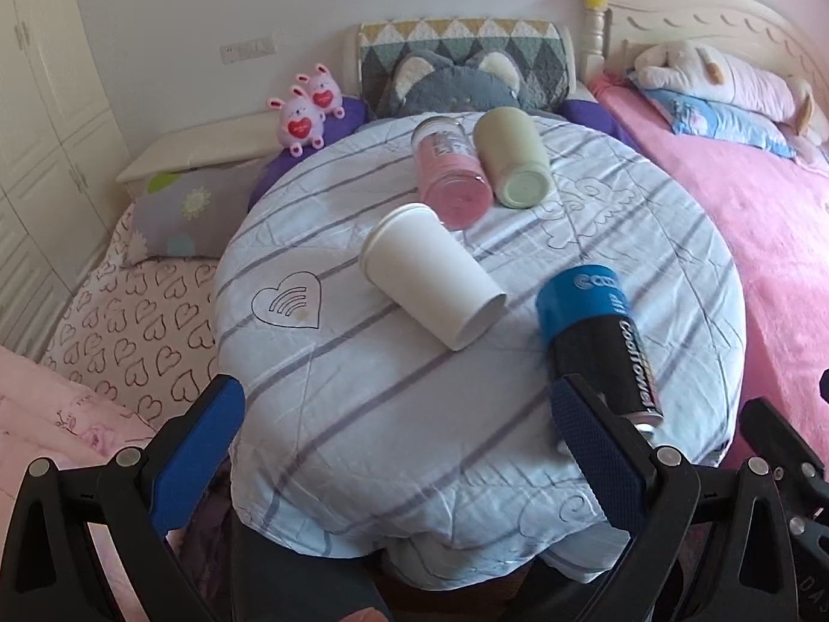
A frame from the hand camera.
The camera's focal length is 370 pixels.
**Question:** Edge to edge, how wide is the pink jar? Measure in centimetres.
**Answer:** 6.3 cm

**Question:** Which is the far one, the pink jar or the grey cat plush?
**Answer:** The grey cat plush

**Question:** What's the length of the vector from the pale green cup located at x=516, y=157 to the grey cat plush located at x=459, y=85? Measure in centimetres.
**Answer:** 72.0 cm

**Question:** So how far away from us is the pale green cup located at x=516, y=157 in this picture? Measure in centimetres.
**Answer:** 33.9 cm

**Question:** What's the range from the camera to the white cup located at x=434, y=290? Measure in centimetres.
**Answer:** 24.1 cm

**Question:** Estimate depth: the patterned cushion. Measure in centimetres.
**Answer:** 98.7 cm

